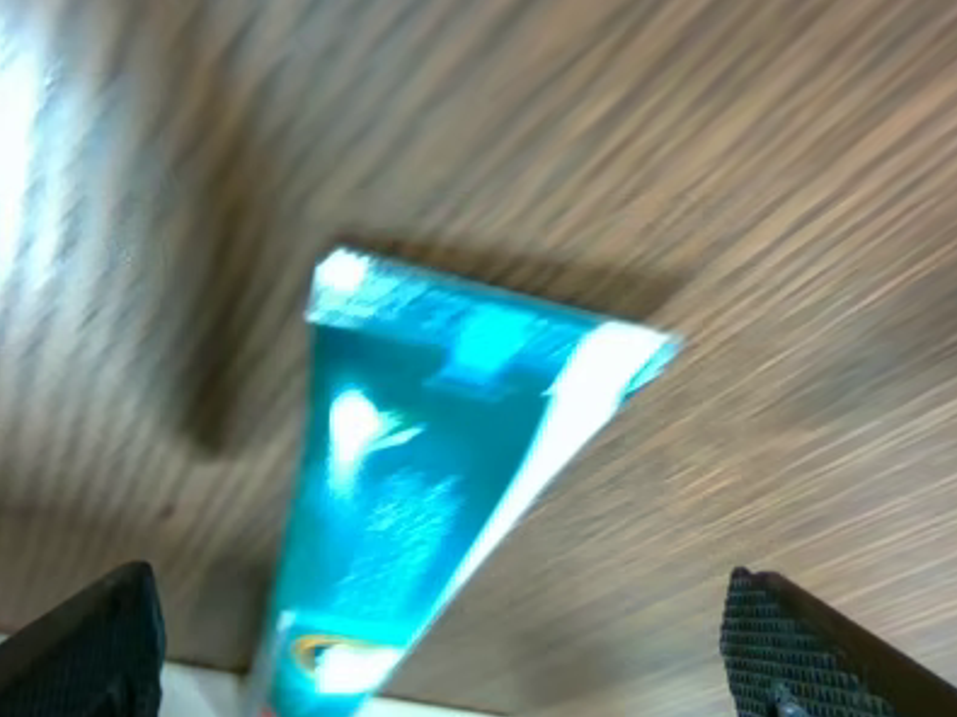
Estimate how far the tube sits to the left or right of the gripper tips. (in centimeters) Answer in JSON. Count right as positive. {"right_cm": 0.2}
